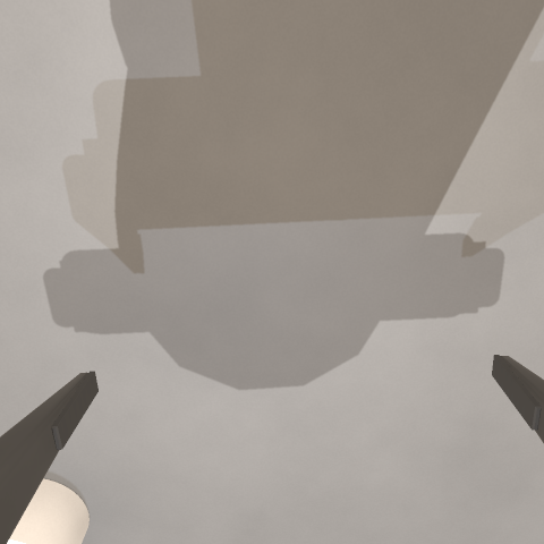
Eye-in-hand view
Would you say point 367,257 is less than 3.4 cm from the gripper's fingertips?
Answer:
no
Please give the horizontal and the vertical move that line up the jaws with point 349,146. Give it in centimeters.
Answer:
The offset is 1.8 cm to the right and 5.2 cm up.
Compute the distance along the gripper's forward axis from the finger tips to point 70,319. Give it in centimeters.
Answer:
4.8 cm or so.
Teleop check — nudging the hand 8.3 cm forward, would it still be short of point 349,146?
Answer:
no
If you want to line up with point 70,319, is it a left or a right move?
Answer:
Going by the photo, left.
